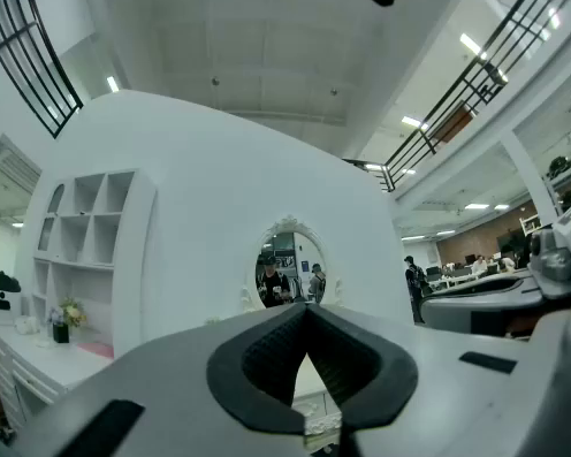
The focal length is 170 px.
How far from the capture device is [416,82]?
294.2 centimetres

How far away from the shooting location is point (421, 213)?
3580 mm

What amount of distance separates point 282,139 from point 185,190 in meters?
0.935

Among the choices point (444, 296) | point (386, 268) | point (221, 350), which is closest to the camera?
point (221, 350)

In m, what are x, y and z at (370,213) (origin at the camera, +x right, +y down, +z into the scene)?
(0.695, -0.121, 1.324)

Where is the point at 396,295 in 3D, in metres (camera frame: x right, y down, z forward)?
(0.816, 0.509, 1.101)

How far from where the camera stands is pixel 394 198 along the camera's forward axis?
3.552 metres

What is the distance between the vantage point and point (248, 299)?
3.117ft

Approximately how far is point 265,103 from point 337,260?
5075 mm

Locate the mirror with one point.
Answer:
(289, 269)

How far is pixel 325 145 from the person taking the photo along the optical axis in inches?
225.49

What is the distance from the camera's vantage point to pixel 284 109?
4558mm

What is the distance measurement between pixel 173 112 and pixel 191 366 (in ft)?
7.302

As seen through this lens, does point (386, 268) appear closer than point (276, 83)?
Yes

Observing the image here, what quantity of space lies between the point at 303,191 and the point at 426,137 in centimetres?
318.9

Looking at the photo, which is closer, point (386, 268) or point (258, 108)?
point (386, 268)

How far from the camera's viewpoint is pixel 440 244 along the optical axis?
6.183m

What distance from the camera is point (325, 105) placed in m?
4.362
